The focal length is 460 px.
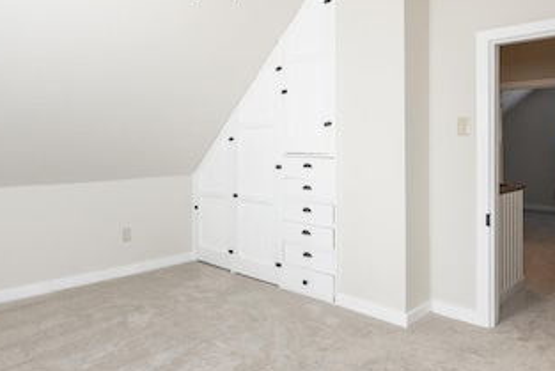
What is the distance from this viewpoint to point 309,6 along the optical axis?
365cm

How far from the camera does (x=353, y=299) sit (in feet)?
11.9

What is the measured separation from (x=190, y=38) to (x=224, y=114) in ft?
3.62

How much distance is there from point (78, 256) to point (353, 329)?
95.1 inches

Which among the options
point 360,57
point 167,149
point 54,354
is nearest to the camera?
point 54,354

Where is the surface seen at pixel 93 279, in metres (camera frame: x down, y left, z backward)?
(0.83, 1.69, -4.16)

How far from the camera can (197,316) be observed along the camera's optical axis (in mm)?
3424

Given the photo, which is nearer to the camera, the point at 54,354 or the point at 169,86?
the point at 54,354

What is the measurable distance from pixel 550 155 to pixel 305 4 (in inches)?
261

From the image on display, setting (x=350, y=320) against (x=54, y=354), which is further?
(x=350, y=320)

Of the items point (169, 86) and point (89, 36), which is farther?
point (169, 86)

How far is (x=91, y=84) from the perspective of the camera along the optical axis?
3177 mm

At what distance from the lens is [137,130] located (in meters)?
3.87

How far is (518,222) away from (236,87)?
2.64 meters

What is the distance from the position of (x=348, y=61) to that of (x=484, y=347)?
80.6 inches

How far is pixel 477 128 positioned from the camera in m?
3.26

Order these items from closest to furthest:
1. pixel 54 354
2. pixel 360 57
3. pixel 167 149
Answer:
1. pixel 54 354
2. pixel 360 57
3. pixel 167 149

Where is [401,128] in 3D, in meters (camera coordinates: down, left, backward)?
(-0.40, -0.82, -3.20)

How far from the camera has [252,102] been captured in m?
4.19

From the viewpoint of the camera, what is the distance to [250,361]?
2.80 metres

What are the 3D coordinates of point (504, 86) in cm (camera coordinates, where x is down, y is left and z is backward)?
(-128, -278, -598)

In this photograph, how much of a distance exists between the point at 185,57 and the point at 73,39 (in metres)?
0.90

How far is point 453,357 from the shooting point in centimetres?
292
